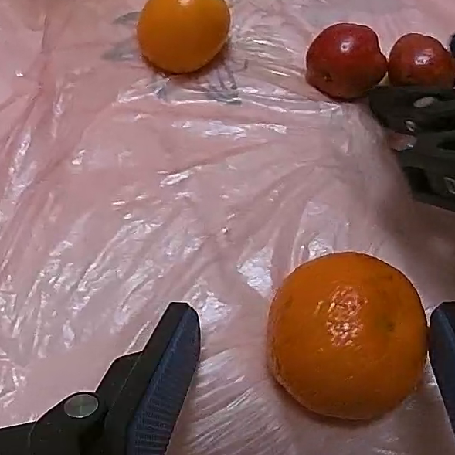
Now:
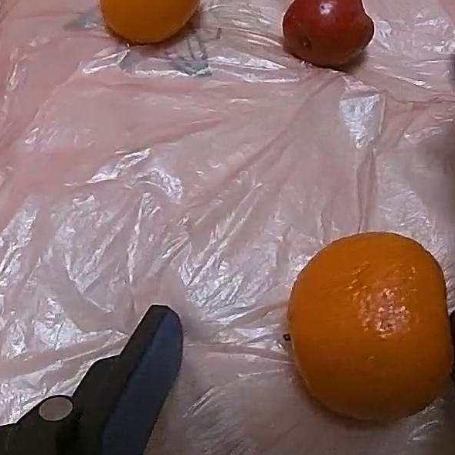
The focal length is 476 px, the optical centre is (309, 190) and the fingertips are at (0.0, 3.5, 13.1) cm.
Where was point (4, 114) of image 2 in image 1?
[53, 138]
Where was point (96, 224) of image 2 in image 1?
[142, 236]
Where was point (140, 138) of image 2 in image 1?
[179, 161]
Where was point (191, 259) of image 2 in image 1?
[227, 267]
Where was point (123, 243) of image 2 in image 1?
[166, 253]
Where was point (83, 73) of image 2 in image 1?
[123, 100]
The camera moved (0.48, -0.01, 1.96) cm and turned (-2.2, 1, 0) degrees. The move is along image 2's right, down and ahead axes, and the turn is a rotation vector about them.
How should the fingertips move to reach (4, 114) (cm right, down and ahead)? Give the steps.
In image 1: (53, 138)
Lens distortion: too large to triangulate
Depth ≈ 13.5 cm
Right of the camera ≈ -10.3 cm
Down from the camera ≈ -2.6 cm
From the fingertips = (right, down, depth) - fingertips = (-10.3, -2.6, 13.5) - (0.0, 3.5, 13.1) = (-10.3, -6.1, 0.4) cm
Would closing now pinch that exact spot? no
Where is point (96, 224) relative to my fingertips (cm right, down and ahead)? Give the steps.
In image 1: (142, 236)
Lens distortion: too large to triangulate
Depth ≈ 12.5 cm
Right of the camera ≈ -6.1 cm
Down from the camera ≈ 1.0 cm
From the fingertips = (right, down, depth) - fingertips = (-6.1, 1.0, 12.5) - (0.0, 3.5, 13.1) = (-6.1, -2.5, -0.6) cm
Would closing now pinch that exact spot? no
